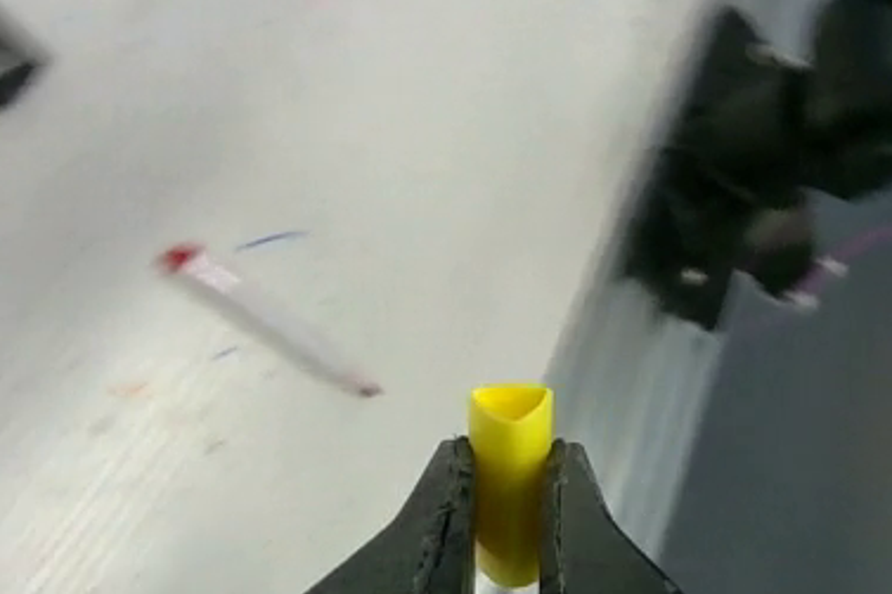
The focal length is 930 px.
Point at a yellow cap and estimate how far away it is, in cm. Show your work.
Pixel: (509, 436)
Opposite edges: (509, 384), (509, 588)
Span in the image = 588 - 384 = 204 px
True span ≈ 3.1 cm
Distance = focal length · true span / span in the image = 930 · 3.1 / 204 = 14.1 cm
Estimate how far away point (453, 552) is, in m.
0.103
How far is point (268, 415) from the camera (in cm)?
32.1
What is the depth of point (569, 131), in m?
0.452
